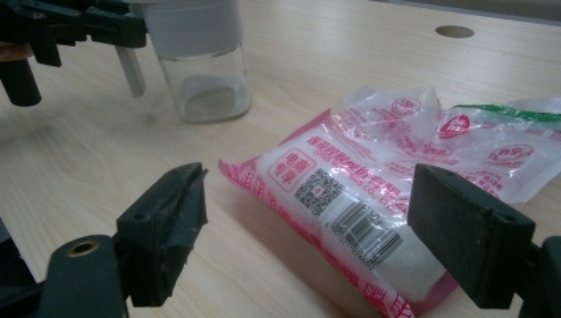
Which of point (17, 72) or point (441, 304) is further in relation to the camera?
point (17, 72)

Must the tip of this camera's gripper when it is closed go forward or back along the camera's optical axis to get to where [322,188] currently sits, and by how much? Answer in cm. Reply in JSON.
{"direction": "forward", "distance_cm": 3.9}

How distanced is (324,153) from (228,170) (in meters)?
0.07

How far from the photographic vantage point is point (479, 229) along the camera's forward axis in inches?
2.73

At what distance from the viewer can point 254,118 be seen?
0.28 meters

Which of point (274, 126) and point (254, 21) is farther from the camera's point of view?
point (254, 21)

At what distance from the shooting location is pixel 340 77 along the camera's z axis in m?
0.33

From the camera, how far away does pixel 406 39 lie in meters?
0.40

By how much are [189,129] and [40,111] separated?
0.19 meters

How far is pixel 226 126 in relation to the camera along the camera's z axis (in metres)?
0.28

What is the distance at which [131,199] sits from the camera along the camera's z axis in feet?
0.71

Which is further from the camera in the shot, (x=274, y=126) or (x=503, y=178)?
(x=274, y=126)

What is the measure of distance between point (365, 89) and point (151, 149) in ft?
0.63

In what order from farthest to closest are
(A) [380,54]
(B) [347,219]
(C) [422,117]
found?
(A) [380,54] > (C) [422,117] > (B) [347,219]

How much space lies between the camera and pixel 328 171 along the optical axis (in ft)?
0.51

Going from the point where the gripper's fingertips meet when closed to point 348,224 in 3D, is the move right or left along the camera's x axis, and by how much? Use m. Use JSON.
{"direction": "right", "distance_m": 0.023}

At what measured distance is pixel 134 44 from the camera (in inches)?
9.30

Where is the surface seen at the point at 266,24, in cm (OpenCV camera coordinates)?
(-2.2, -22.2, 47.3)

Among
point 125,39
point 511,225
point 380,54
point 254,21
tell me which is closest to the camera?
point 511,225

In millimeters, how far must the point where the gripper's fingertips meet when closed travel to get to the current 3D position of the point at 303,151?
64

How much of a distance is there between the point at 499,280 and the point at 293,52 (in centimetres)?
36.4

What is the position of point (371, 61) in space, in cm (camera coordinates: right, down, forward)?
(11.2, -12.0, 35.2)

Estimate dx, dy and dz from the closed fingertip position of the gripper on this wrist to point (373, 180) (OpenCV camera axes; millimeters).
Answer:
(39, 5, 36)

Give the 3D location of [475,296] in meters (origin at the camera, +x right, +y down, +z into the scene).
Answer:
(0.049, 0.034, 0.071)

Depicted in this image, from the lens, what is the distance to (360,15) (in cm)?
47.9

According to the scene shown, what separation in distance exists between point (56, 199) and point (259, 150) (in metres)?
0.16

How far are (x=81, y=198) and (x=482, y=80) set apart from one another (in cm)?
39.6
